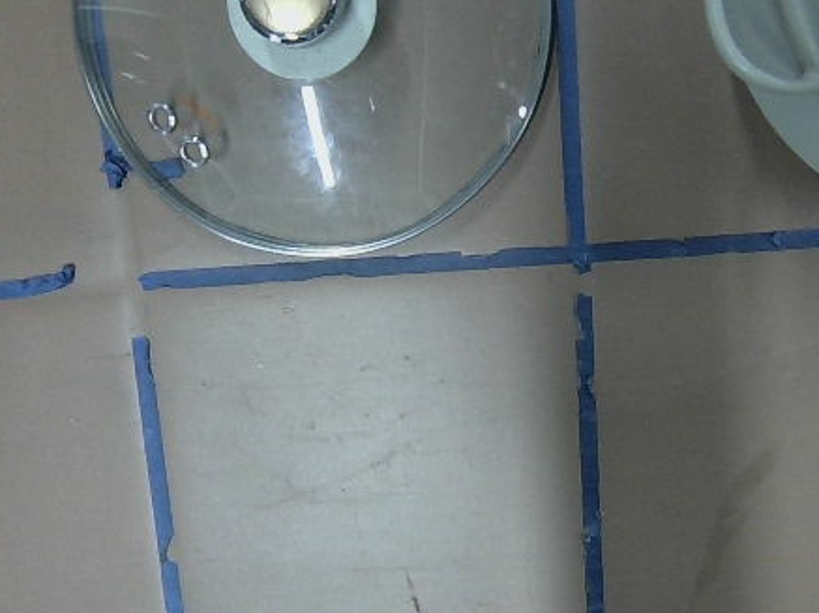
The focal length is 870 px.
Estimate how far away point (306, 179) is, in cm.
45.1
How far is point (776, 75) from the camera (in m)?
0.35
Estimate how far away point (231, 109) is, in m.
0.45
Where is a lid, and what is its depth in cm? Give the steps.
Position in the image: (315, 64)
Edges: (85, 73), (544, 73)
Size in the image = 544 - 85 = 459 px
Physical size: about 23.4 cm
Distance = focal length * physical size / size in the image = 870 * 23.4 / 459 = 44.4 cm
